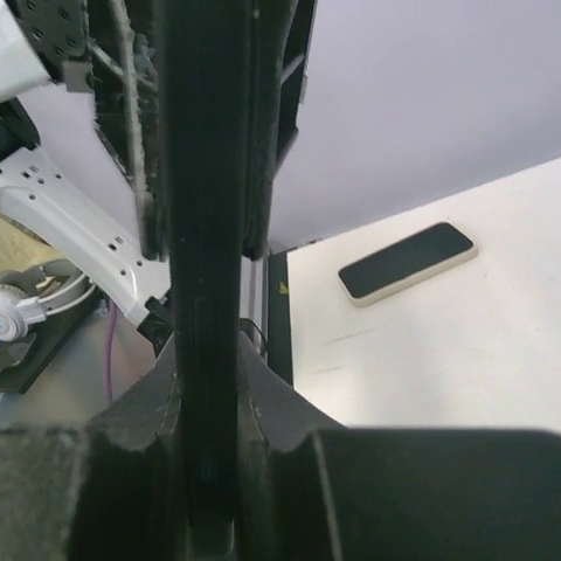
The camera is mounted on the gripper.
> What's the approach-axis offset to the phone at [407, 263] from the fingertips, in meters?
0.28 m.
> Where's the phone at [407, 263] relative to the claw, left or right?
Right.
